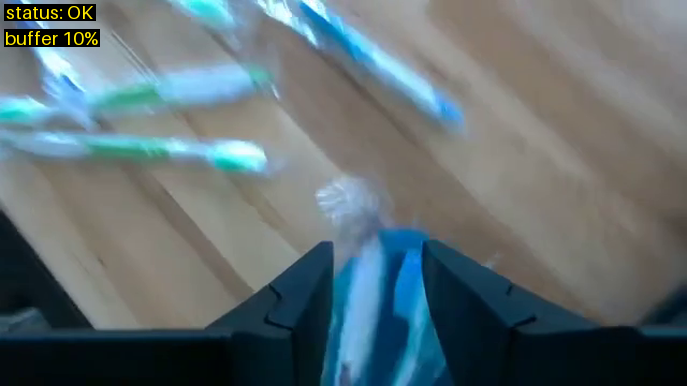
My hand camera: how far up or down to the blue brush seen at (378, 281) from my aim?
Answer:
Down 5.8 centimeters.
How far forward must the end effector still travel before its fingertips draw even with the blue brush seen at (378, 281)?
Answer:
Roughly 6.7 centimeters.
